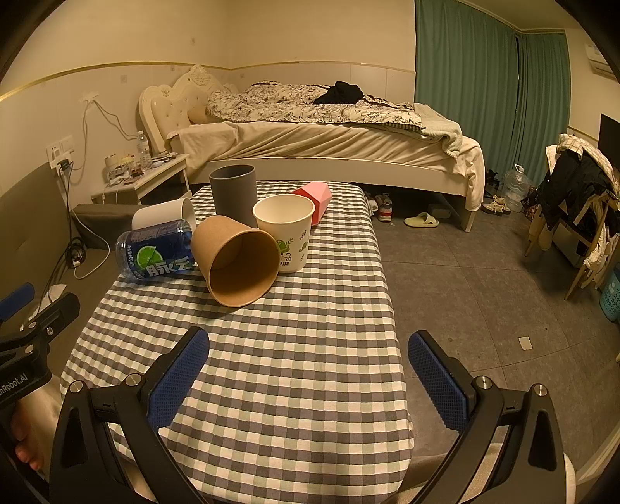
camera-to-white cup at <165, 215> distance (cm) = 31.1
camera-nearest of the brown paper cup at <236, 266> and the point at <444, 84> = brown paper cup at <236, 266>
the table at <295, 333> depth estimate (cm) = 23.2
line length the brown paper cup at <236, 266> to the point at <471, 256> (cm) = 135.5
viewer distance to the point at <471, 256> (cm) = 117.1
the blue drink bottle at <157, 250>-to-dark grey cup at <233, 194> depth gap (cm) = 6.0
